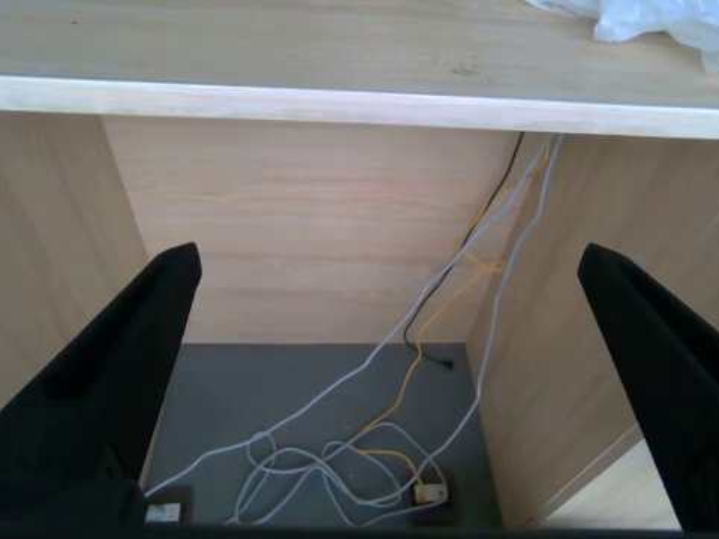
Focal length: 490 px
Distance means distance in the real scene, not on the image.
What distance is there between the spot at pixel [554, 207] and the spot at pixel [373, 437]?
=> Around 65.0 cm.
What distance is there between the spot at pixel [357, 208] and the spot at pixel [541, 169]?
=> Around 34.0 cm.
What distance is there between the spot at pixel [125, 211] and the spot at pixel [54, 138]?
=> Around 25.0 cm.
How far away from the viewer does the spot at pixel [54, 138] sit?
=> About 67.3 cm from the camera.
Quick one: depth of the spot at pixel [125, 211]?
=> Around 91.2 cm.
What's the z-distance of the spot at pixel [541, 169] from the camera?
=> Estimated at 88.1 cm.
